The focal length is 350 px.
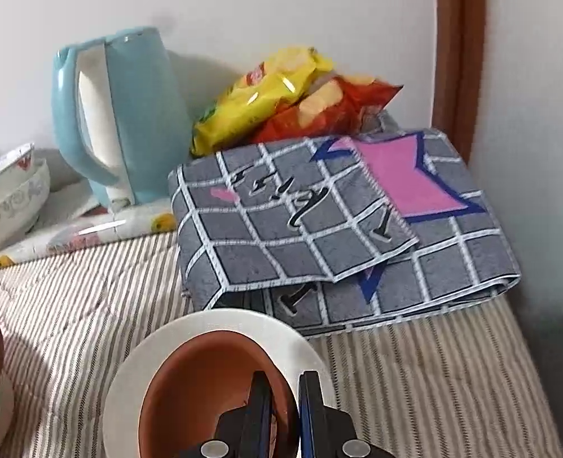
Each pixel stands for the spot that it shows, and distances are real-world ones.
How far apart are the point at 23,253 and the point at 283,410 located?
408 mm

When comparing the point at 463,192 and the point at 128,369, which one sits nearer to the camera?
the point at 128,369

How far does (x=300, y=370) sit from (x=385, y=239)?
0.133m

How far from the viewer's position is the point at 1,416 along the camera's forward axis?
0.178 metres

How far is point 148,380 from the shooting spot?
173mm

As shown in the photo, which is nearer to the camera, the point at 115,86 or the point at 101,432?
the point at 101,432

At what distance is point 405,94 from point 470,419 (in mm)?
458

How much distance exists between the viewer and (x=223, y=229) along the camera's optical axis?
9.81 inches

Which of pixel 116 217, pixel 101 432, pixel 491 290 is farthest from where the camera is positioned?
pixel 116 217

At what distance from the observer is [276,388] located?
0.322ft

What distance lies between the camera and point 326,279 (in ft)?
0.767

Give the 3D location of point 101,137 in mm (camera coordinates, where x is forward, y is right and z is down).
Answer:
(321, -185, -103)

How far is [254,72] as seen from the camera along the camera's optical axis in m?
0.406

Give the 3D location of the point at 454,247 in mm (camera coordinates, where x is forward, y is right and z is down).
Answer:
(243, 132, 10)

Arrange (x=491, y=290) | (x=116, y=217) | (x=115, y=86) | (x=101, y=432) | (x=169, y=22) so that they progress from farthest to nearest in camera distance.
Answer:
(x=169, y=22) → (x=116, y=217) → (x=115, y=86) → (x=491, y=290) → (x=101, y=432)

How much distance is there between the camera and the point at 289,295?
0.825 ft

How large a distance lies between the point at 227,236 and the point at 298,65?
0.222 metres

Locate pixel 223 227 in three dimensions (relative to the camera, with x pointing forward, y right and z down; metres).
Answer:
(0.251, -0.042, -0.001)

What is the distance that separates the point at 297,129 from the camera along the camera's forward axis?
0.326m

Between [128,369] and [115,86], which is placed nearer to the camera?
[128,369]

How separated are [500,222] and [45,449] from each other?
0.575m

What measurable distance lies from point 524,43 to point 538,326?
0.346 m

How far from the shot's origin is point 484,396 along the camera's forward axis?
0.616 ft
